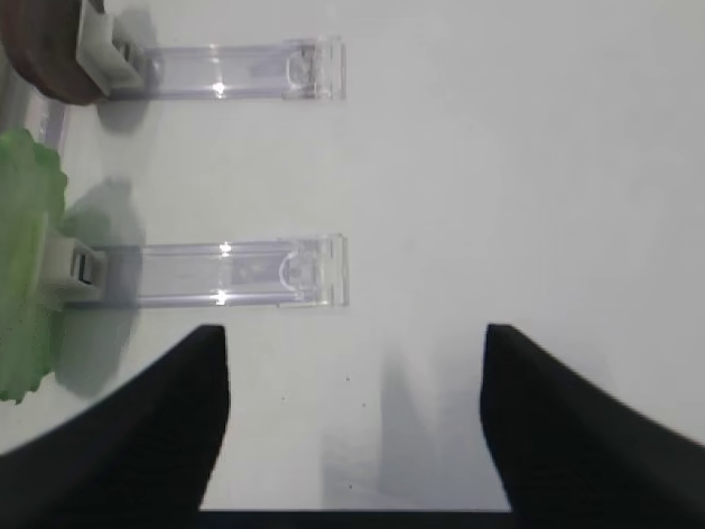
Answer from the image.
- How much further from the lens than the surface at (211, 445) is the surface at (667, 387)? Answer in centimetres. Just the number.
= 16.5
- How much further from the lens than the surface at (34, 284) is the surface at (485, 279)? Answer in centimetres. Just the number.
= 4.7
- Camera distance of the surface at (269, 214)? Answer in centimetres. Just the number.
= 30.4
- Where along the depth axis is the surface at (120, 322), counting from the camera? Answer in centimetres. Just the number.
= 28.9
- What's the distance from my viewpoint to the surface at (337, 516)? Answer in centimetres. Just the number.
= 26.4
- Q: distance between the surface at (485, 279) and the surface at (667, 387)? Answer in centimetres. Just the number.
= 10.2
